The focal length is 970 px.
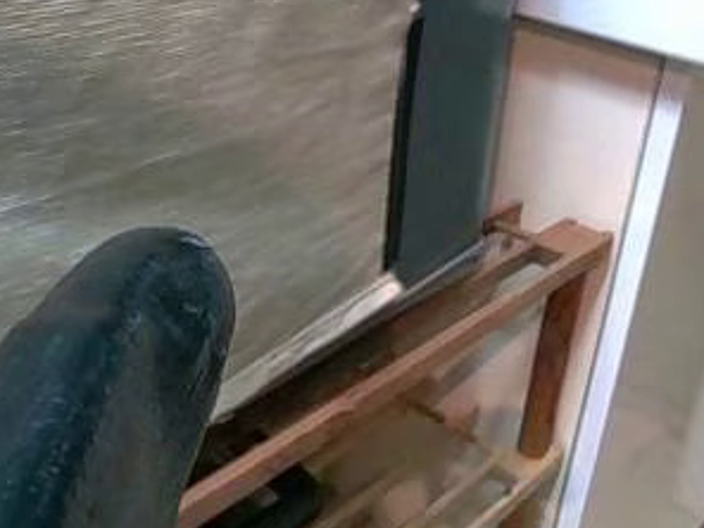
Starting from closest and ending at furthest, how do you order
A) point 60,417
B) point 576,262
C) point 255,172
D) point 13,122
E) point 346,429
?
point 60,417
point 13,122
point 255,172
point 346,429
point 576,262

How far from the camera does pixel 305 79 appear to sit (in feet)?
1.181

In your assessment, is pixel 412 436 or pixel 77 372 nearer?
pixel 77 372

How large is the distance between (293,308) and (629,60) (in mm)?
294

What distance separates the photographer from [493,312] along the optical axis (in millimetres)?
534

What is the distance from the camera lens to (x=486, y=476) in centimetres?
70.2

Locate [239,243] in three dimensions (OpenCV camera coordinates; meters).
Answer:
(-0.043, -0.008, 0.364)

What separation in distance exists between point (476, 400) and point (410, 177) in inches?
11.60

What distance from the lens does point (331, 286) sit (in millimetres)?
424

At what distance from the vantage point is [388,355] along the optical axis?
1.634ft

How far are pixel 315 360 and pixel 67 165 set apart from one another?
181 mm

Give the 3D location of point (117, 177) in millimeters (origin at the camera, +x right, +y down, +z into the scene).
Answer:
(-75, -28, 307)

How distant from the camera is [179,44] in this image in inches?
12.04

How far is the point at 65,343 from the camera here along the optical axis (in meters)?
0.073

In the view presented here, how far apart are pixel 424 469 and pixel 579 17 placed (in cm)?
33.2

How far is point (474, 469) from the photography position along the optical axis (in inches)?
27.56

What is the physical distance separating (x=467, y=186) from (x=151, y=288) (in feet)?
1.420

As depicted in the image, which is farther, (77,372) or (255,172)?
(255,172)

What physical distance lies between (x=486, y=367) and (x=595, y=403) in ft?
0.268

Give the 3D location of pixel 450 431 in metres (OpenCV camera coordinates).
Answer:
(0.072, 0.120, 0.695)

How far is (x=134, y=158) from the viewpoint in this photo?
12.18 inches

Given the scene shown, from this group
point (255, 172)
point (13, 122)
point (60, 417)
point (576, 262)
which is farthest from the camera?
point (576, 262)
